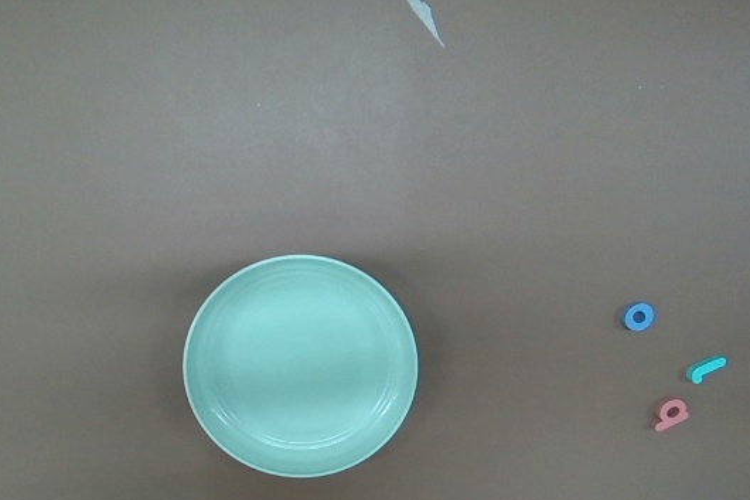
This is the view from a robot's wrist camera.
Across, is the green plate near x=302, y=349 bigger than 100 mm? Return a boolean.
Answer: true
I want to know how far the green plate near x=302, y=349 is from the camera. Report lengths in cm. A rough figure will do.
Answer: 48 cm
